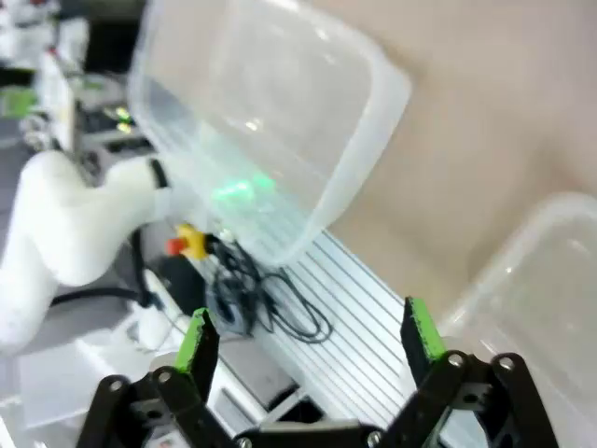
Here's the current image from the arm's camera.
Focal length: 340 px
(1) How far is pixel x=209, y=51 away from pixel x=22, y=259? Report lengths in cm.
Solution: Approx. 40.3 cm.
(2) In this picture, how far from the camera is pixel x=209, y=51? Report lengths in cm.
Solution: Approx. 42.1 cm.
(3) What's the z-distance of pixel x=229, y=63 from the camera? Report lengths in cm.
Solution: Approx. 40.2 cm.
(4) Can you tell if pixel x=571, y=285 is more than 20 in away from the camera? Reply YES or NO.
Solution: NO.
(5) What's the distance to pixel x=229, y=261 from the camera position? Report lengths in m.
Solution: Approx. 0.691 m.
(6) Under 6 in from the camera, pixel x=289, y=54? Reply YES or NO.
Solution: NO.
